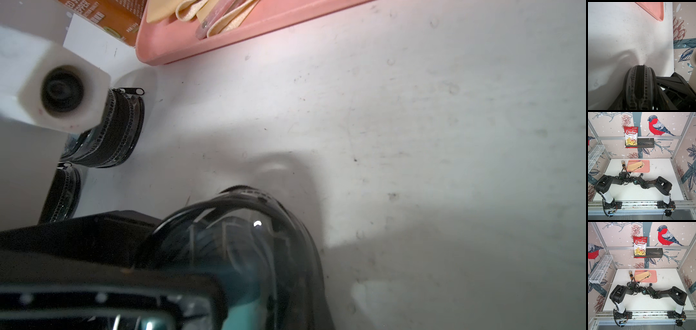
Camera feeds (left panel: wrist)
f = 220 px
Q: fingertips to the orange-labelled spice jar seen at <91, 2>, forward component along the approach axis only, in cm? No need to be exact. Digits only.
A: 17
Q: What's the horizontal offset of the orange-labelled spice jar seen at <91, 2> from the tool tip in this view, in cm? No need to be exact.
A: left 20
